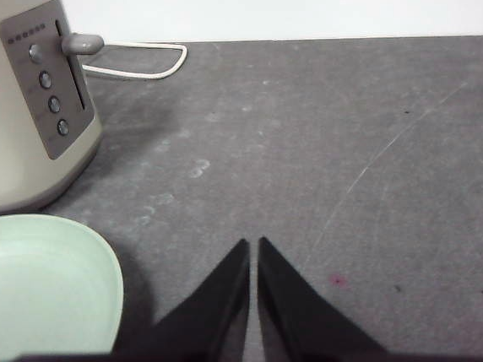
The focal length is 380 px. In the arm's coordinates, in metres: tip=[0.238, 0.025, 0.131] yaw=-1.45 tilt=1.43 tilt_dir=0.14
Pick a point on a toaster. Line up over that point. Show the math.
Toaster: pixel (37, 123)
Going straight down, the gripper lands: below the image
Gap right in the image ~ -0.169 m
Gap up in the image ~ 0.176 m
Image right, in the arm's axes = (cos(yaw), sin(yaw)) = (cos(-1.45), sin(-1.45)) = (0.121, -0.993)
Image up, in the arm's axes = (-sin(yaw), cos(yaw)) = (0.993, 0.121)
Move = gap right * image right + gap up * image up = -0.169 * (0.121, -0.993) + 0.176 * (0.993, 0.121) = (0.154, 0.189) m
Goal = tip + move = (0.238, 0.025) + (0.154, 0.189) = (0.392, 0.214) m
Length of the move = sqrt(0.154**2 + 0.189**2) = 0.244 m
Lined up already (within 0.02 m)? 0.244 >= 0.02, so no
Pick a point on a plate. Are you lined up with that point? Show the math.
Plate: pixel (48, 294)
Going straight down, the gripper lands: below the image
Gap right in the image ~ -0.150 m
Gap up in the image ~ 0.085 m
Image right, in the arm's axes = (cos(yaw), sin(yaw)) = (cos(-1.45), sin(-1.45)) = (0.121, -0.993)
Image up, in the arm's axes = (-sin(yaw), cos(yaw)) = (0.993, 0.121)
Move = gap right * image right + gap up * image up = -0.150 * (0.121, -0.993) + 0.085 * (0.993, 0.121) = (0.066, 0.159) m
Goal = tip + move = (0.238, 0.025) + (0.066, 0.159) = (0.304, 0.184) m
Length of the move = sqrt(0.066**2 + 0.159**2) = 0.172 m
Lined up (within 0.02 m)? 0.172 >= 0.02, so no
